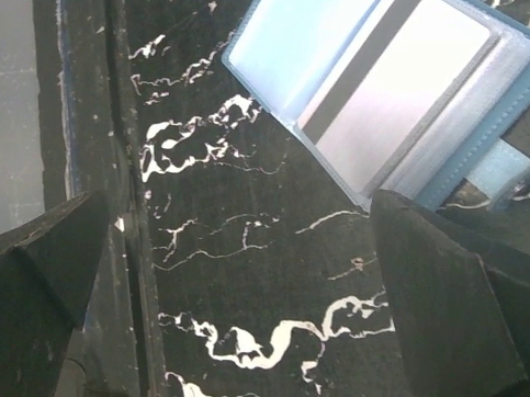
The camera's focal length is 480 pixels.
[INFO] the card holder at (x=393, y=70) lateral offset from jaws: 6.8 cm right.
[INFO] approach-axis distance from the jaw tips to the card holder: 7.4 cm.
